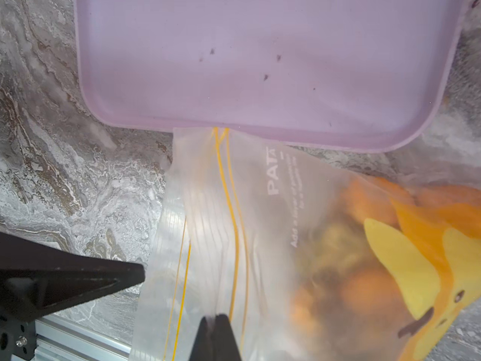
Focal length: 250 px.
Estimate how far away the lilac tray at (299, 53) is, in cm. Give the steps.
True size ≈ 27.2 cm
Opposite edges: (78, 57), (452, 57)
Apparent size = 452 - 78 = 374 px
Depth = focal length * true size / apparent size = 250 * 27.2 / 374 = 18.2 cm
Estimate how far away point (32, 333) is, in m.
0.347
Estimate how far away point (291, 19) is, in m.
0.178
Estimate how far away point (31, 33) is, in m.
0.244
